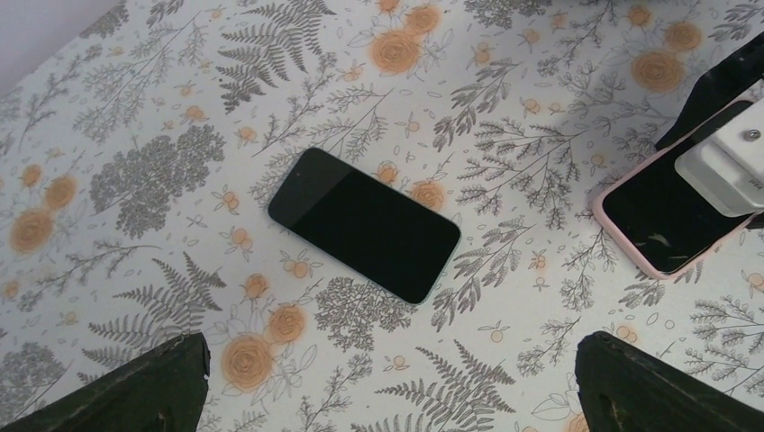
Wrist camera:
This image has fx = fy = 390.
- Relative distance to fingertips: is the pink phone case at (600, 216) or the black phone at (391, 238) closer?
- The black phone
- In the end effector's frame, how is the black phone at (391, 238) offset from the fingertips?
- Right: 2 mm, down: 73 mm and forward: 195 mm
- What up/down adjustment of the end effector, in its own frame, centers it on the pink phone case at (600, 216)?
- Down: 52 mm
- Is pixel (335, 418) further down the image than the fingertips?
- Yes
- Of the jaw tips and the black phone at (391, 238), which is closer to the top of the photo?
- The black phone at (391, 238)
